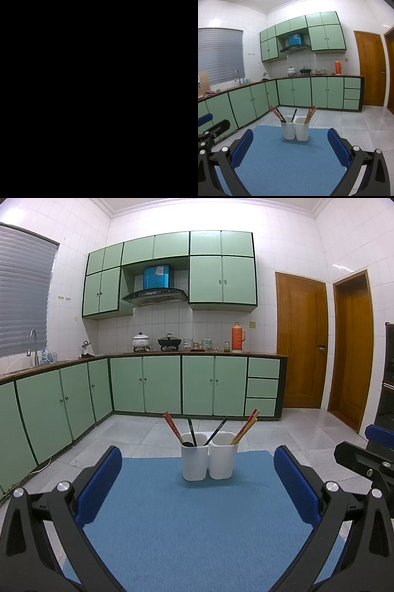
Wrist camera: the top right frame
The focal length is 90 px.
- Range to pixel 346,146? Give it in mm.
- about 76 millimeters
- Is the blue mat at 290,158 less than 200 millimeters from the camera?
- no
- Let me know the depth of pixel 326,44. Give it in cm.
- about 168.9 centimeters
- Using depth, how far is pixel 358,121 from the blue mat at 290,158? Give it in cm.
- about 157.0 centimeters
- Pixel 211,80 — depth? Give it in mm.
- about 1250 millimeters
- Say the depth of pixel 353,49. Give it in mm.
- about 1807 millimeters
